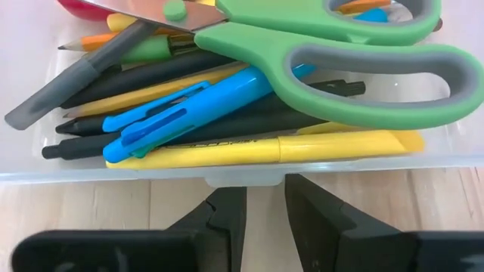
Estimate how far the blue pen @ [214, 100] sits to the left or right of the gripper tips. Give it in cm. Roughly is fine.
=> left: 2
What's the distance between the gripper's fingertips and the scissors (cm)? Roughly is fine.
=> 6
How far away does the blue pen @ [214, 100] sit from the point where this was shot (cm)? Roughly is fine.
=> 10
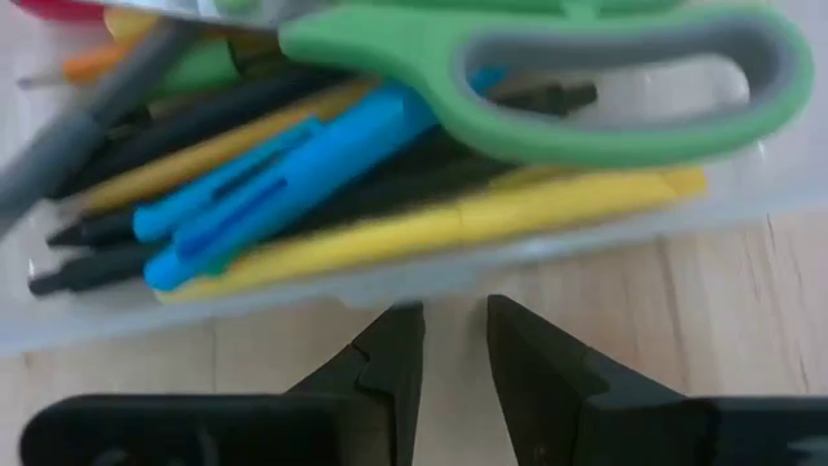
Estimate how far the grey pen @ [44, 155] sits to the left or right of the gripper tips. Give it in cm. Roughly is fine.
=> left: 10
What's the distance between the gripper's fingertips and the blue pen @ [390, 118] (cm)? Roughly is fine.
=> 5
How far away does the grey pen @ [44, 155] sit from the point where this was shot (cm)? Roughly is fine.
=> 11
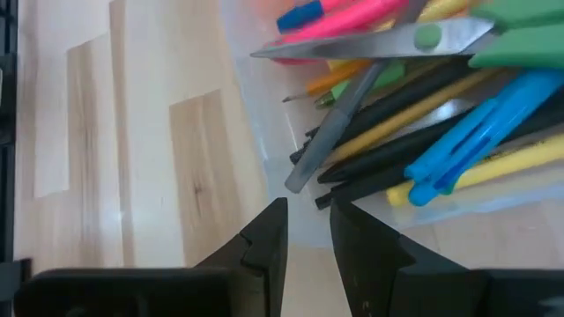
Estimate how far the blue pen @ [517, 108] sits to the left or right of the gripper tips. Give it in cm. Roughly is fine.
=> right: 7
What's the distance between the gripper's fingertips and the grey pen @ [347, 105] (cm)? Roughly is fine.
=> 5
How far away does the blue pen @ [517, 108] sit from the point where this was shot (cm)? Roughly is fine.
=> 10
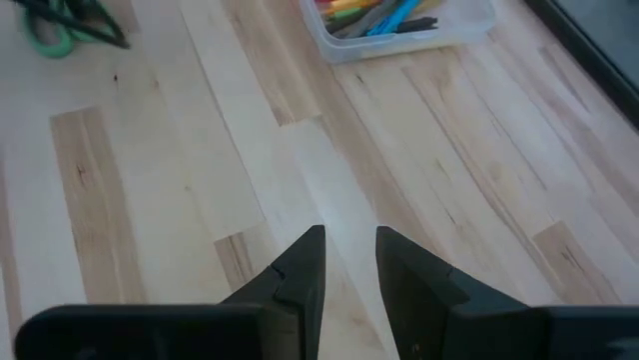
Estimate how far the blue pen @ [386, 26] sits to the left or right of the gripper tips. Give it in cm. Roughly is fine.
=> right: 6
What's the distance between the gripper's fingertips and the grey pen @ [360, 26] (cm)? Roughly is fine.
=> 30
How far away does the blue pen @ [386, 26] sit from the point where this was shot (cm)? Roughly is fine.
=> 35
